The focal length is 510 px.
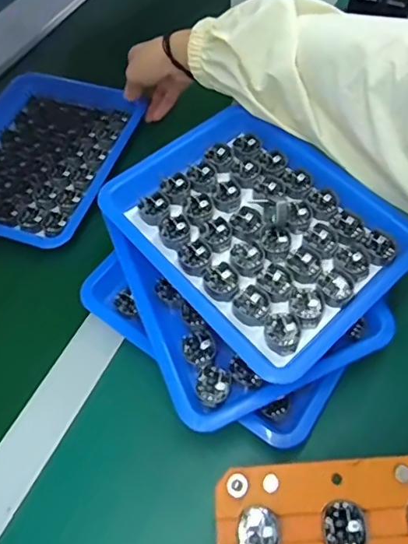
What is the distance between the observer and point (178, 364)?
1.295 feet

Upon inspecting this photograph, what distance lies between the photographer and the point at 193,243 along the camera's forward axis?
411 millimetres

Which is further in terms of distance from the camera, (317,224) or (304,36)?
(317,224)

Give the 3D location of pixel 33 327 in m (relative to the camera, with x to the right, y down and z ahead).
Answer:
(-0.258, 0.078, 0.819)

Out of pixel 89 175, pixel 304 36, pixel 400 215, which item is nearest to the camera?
pixel 304 36

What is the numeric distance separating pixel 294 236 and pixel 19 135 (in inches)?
13.73

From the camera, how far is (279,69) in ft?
1.27

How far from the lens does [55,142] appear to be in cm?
56.4

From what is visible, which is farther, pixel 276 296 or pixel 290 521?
pixel 276 296

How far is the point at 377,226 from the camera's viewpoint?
1.333 feet

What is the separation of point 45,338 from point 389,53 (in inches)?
26.23

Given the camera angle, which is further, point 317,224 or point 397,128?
point 317,224

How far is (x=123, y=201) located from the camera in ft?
1.38

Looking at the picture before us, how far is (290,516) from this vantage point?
0.33 metres

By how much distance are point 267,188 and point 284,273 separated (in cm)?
8.2

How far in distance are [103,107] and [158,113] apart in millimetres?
69

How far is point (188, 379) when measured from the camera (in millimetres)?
391

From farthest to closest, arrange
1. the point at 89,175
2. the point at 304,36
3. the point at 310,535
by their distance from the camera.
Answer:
the point at 89,175 > the point at 304,36 > the point at 310,535

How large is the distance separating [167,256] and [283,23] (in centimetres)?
20.5

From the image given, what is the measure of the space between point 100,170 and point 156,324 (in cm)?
22.0

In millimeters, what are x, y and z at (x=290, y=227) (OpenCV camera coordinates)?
(71, -38, 413)

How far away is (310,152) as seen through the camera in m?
0.43

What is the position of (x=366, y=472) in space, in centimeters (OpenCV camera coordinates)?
(10.0, 11.9, 33.1)
